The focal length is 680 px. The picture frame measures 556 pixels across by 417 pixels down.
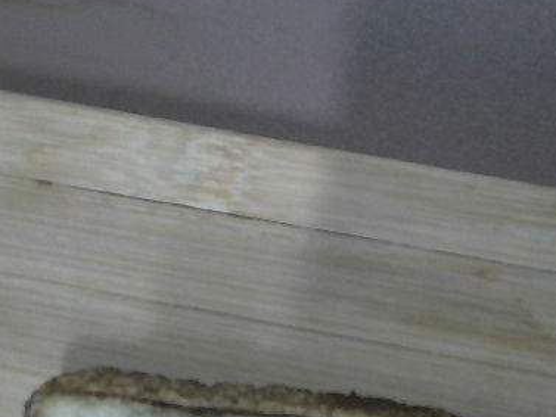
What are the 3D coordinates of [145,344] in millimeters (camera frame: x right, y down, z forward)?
(-30, 31, 160)

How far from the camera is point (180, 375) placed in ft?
0.519

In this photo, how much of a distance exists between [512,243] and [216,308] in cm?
6.8

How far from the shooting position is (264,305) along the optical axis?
0.154m

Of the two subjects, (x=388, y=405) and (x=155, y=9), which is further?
(x=155, y=9)

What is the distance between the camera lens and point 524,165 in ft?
0.523

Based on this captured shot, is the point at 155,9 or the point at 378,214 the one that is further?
the point at 155,9

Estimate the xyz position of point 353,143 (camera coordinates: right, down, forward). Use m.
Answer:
(0.018, -0.016, 0.167)

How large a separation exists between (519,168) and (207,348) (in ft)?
0.279

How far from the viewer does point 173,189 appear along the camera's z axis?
0.518ft

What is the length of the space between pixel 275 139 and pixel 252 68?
1.8 centimetres

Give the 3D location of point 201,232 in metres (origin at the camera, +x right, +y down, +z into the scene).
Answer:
(-0.017, 0.005, 0.157)

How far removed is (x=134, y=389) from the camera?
147mm

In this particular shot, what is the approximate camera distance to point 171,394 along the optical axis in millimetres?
146

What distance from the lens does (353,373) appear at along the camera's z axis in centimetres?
15.1

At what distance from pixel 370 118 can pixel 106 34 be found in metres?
0.070

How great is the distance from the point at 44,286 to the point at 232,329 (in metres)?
0.045

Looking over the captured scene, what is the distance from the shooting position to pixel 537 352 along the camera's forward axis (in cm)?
14.3

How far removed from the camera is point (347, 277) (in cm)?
15.1

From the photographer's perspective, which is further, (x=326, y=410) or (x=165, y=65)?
(x=165, y=65)

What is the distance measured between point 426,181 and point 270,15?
59 millimetres
